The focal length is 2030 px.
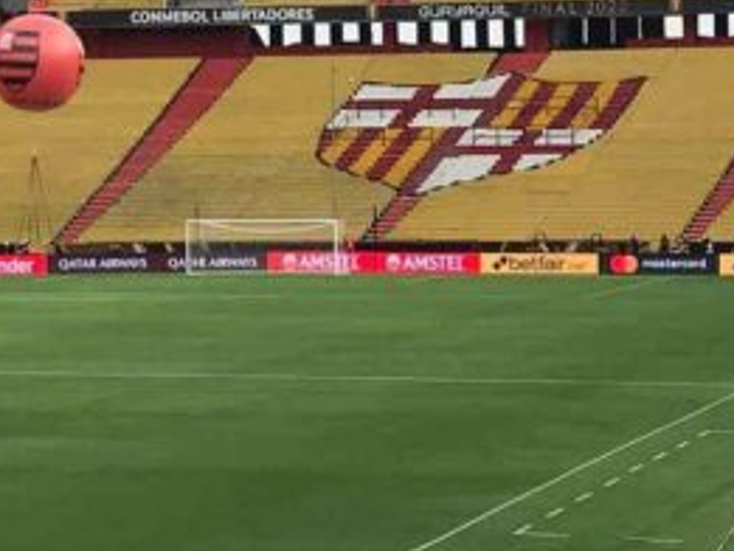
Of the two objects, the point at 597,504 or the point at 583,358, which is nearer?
the point at 597,504

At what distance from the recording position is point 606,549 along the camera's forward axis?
25.3 m

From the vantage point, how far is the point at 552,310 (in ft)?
189

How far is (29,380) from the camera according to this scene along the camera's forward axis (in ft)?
145

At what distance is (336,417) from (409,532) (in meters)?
10.9

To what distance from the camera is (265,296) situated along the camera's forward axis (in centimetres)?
6519

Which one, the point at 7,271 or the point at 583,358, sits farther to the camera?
the point at 7,271

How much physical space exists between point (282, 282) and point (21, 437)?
35.6 m

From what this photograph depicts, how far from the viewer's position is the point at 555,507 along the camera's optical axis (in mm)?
28132

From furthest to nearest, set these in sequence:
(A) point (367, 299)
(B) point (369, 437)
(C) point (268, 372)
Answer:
(A) point (367, 299)
(C) point (268, 372)
(B) point (369, 437)

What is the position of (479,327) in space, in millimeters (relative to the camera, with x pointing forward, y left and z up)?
(53253, -2942, -1362)

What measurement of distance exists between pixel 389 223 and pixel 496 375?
3673cm

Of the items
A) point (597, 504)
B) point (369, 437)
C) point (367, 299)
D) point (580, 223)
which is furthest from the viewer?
point (580, 223)

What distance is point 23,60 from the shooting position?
63.8ft

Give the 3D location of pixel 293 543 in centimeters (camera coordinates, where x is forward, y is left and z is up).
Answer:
(2633, 92, -342)

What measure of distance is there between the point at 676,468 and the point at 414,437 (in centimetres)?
563

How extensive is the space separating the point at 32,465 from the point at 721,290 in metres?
34.7

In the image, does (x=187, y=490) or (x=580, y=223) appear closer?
(x=187, y=490)

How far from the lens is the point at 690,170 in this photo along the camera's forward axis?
78617mm

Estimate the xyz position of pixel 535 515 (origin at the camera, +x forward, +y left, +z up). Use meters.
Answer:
(27.55, -2.28, -3.24)

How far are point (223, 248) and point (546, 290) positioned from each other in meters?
18.7

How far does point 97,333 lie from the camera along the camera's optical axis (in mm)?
54190

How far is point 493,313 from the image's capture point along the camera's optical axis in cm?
5714
